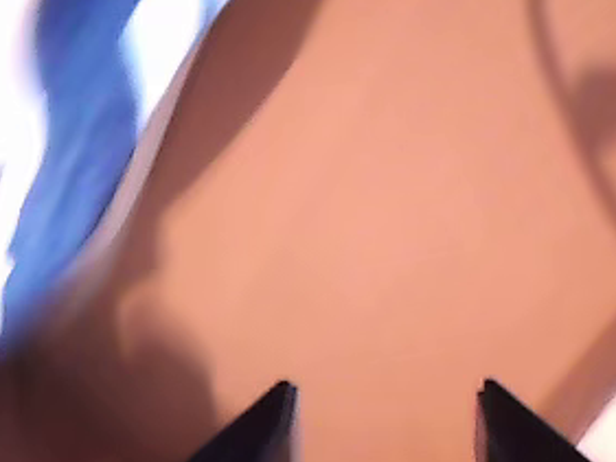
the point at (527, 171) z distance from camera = 0.252 metres
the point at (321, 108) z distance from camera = 0.267 metres
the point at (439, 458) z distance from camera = 0.280 metres
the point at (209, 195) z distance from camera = 0.284 metres
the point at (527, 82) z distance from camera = 0.246 metres
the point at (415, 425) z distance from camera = 0.280 metres
